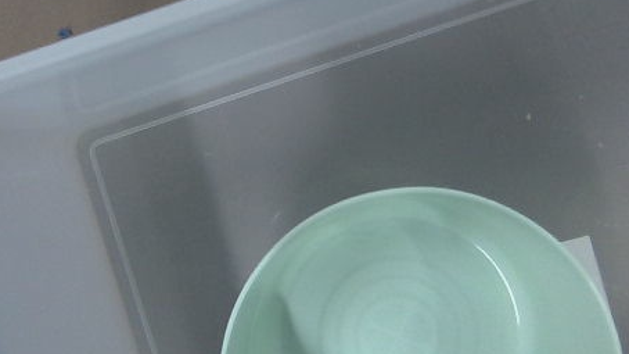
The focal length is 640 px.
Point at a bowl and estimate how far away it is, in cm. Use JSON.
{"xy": [420, 310], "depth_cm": 23.7}
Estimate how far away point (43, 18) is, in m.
0.252
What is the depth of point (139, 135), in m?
0.247
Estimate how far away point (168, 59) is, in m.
0.245
